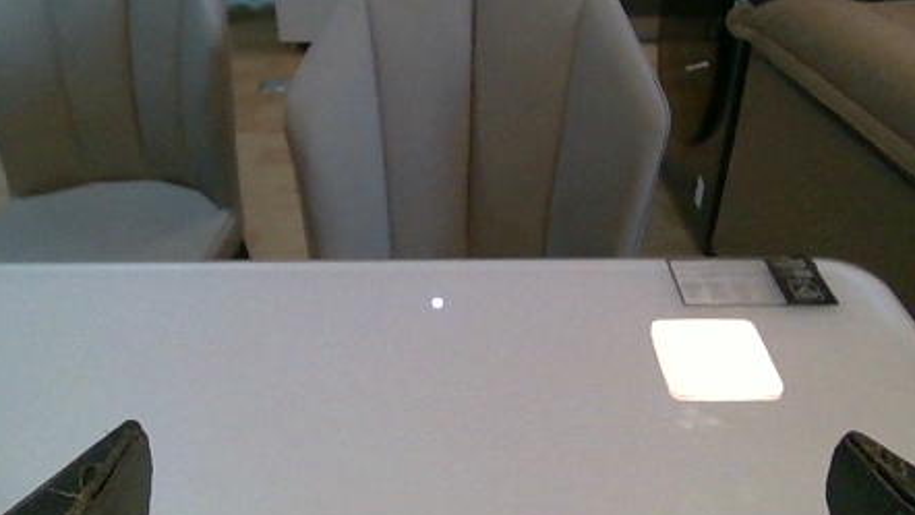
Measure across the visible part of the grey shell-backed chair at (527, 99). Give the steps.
Actual size: about 46.4 cm
Opposite edges: (286, 102), (665, 98)
Size in pixels = sqrt((665 - 286)^2 + (102 - 98)^2) = 379 px
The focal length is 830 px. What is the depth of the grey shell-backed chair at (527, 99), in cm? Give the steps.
Distance = focal length * actual size / size in pixels = 830 * 46.4 / 379 = 101.6 cm
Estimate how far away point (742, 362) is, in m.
0.659
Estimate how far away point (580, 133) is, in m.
1.058
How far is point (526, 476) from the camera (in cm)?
55.9
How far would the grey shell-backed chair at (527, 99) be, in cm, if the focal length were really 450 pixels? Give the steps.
Distance = focal length * actual size / size in pixels = 450 * 46.4 / 379 = 55.1 cm
